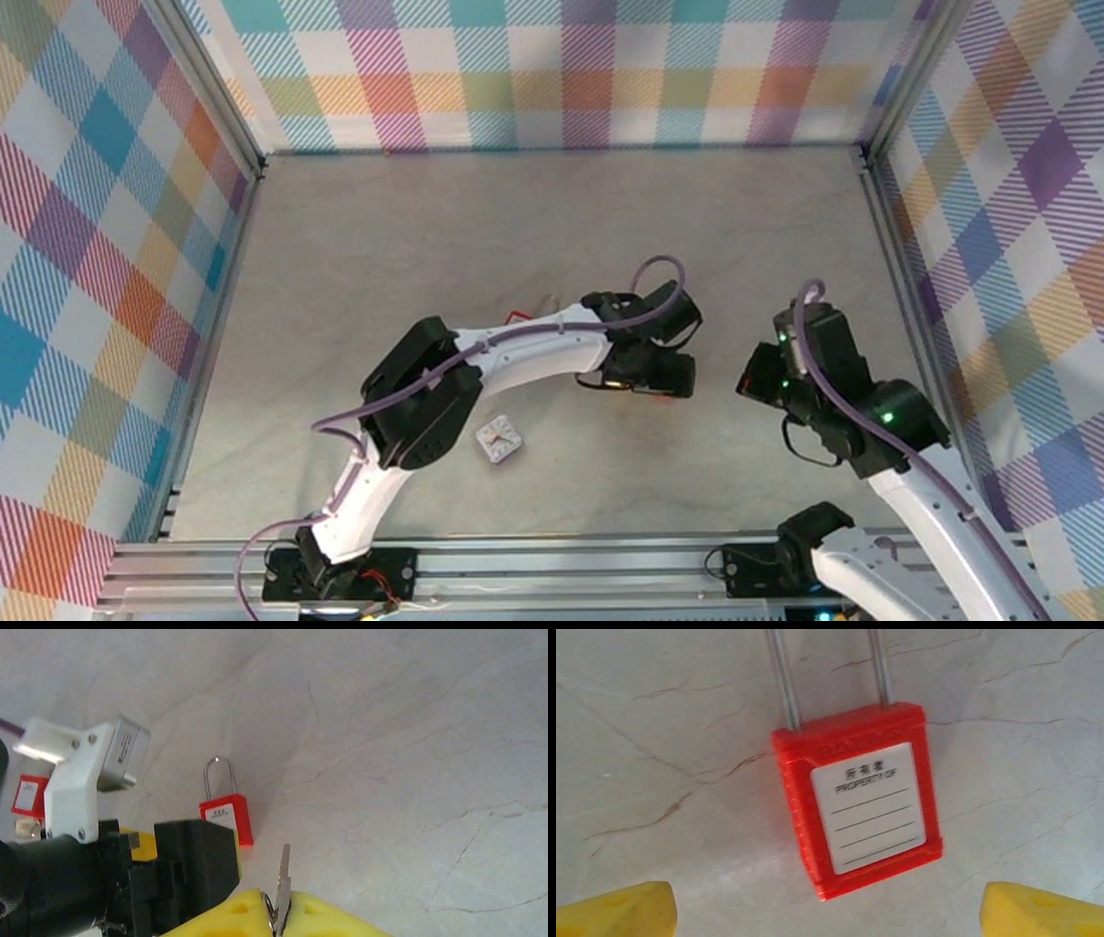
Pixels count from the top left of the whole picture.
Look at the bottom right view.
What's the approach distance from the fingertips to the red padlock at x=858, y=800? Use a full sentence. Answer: Along where the gripper points, the separation between its tips and the red padlock at x=858, y=800 is 1.6 centimeters.
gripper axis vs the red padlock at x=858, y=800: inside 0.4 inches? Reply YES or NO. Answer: NO
